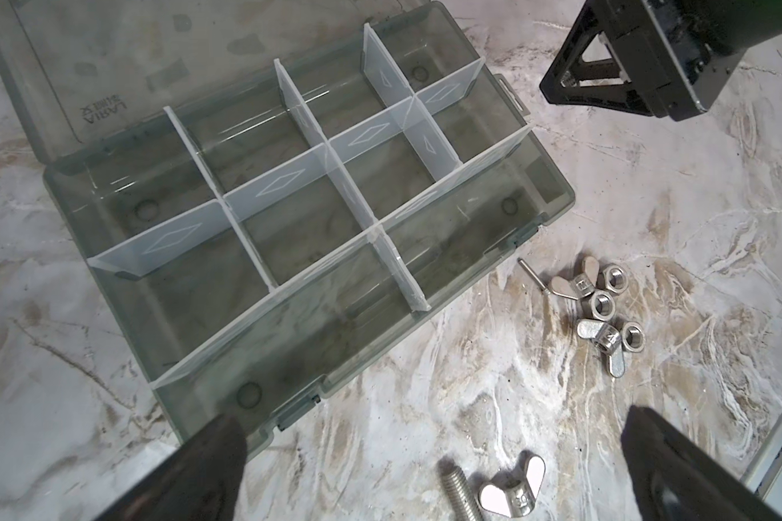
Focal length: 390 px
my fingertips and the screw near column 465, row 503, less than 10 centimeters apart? No.
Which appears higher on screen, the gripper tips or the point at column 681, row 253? The point at column 681, row 253.
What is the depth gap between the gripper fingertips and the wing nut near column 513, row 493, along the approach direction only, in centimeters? 9.8 centimeters.
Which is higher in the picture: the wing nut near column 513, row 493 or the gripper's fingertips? The gripper's fingertips.
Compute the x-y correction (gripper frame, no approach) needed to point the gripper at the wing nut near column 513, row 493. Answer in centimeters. 5.4 centimeters right, 19.5 centimeters down.
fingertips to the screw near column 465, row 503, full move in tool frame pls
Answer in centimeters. 2.0 centimeters right, 19.1 centimeters down, 9.0 centimeters forward.
